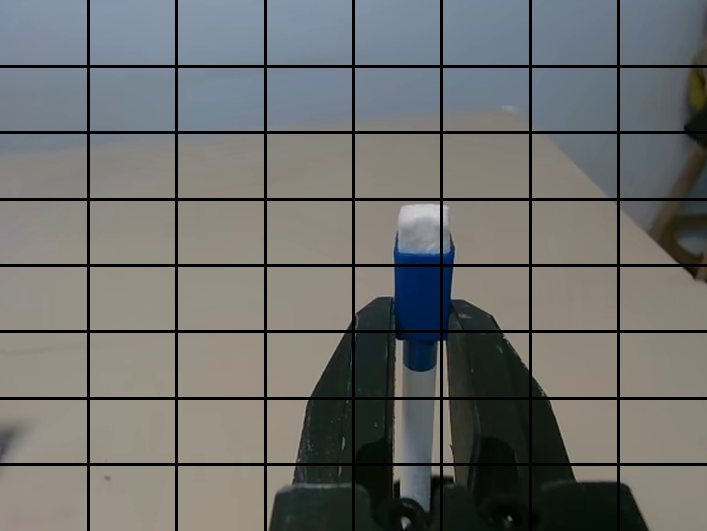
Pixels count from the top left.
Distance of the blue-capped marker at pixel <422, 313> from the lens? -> 5.0 inches.
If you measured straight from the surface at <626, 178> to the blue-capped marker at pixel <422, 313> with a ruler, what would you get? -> 64.6 inches.
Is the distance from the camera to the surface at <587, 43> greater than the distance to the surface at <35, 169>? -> Yep.
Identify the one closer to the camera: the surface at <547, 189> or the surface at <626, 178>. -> The surface at <547, 189>.
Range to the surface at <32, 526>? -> 12.9 inches.
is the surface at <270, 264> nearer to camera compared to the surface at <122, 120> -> Yep.
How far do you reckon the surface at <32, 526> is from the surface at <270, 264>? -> 12.7 inches.
